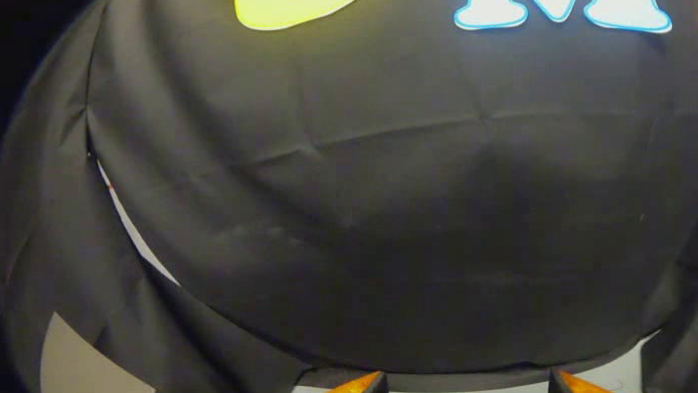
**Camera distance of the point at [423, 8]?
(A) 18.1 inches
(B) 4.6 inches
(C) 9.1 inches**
(A) 18.1 inches

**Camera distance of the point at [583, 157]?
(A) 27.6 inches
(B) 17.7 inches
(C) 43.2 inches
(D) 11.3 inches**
(B) 17.7 inches

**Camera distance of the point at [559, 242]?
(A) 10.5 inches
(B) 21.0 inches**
(B) 21.0 inches

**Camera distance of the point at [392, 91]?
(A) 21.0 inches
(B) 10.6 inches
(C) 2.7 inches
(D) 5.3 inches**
(A) 21.0 inches

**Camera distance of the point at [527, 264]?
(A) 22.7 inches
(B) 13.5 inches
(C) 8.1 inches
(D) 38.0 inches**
(A) 22.7 inches

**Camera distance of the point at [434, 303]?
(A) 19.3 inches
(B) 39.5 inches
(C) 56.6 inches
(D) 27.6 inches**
(D) 27.6 inches

